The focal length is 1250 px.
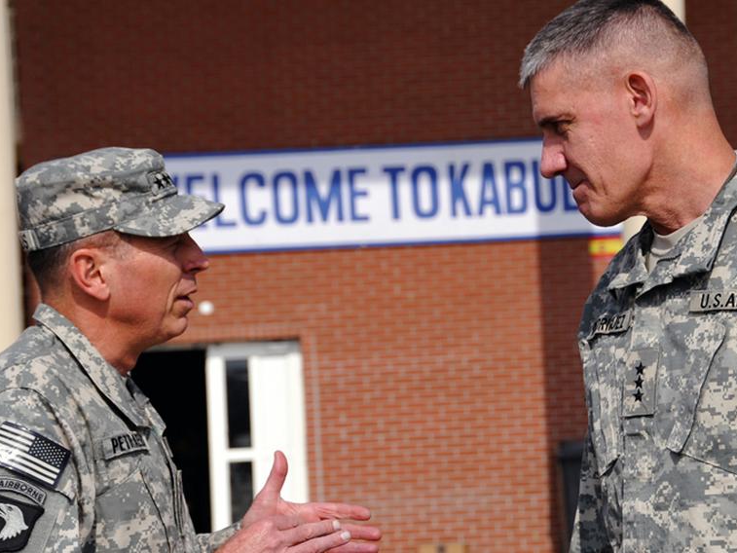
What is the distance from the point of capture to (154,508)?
2.65 metres

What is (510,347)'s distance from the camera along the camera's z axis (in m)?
8.96

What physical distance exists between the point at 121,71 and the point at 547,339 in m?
3.60

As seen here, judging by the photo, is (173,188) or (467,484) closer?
(173,188)

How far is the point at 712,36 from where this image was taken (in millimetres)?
9132

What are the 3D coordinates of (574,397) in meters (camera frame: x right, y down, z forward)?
(1.47, 0.87, 8.93)

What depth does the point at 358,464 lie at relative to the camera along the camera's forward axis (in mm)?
8844

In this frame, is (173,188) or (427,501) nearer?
(173,188)

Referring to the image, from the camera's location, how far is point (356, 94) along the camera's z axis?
898 cm

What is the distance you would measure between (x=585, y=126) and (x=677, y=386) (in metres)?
0.57

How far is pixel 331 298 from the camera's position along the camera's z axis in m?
8.94

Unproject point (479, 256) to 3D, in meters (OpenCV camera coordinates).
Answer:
(0.80, -0.14, 9.01)

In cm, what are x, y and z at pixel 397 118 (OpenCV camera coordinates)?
(21, -114, 898)

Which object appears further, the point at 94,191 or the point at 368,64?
the point at 368,64

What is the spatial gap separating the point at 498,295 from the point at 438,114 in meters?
1.37

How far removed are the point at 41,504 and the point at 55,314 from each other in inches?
21.4

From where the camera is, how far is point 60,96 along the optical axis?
892cm

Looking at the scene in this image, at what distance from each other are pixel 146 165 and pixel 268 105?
6.10m

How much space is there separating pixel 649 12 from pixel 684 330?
68cm

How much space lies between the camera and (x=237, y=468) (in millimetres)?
9127

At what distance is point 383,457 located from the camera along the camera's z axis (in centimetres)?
884
